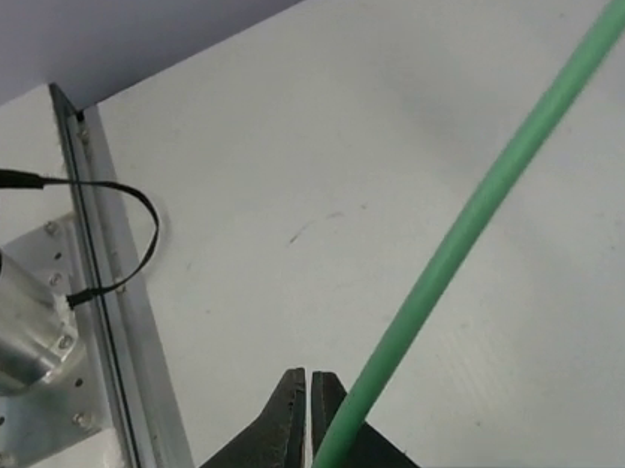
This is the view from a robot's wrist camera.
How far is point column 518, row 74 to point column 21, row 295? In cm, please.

38.8 cm

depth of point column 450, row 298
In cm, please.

36.4 cm

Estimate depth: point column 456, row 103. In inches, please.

18.0 in

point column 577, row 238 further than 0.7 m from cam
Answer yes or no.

no

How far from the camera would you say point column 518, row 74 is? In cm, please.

46.0 cm

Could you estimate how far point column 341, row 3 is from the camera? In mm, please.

573 mm

